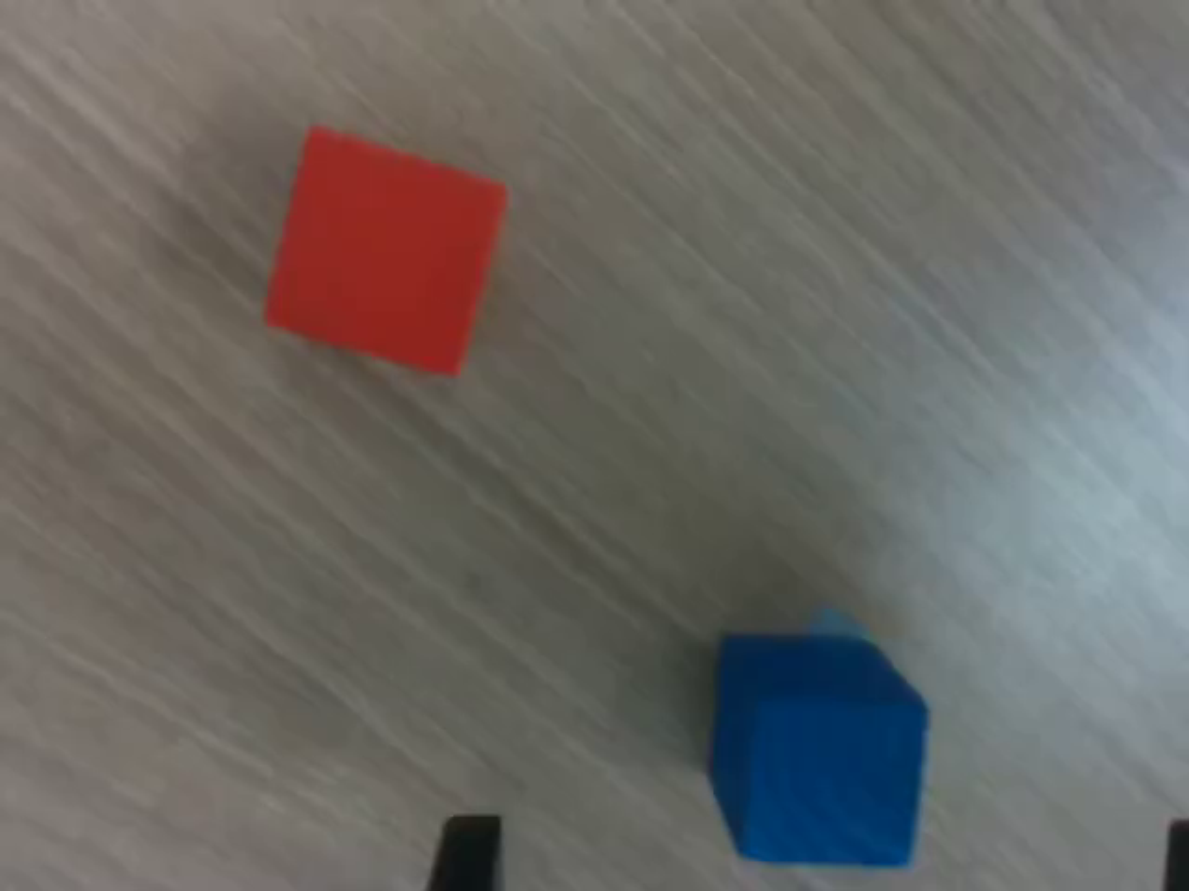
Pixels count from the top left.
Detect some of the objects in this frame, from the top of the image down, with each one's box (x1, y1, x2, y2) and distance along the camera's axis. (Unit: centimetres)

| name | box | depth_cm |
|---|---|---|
| red cube | [266, 126, 507, 375] | 14.2 |
| blue cube | [710, 635, 929, 867] | 16.0 |

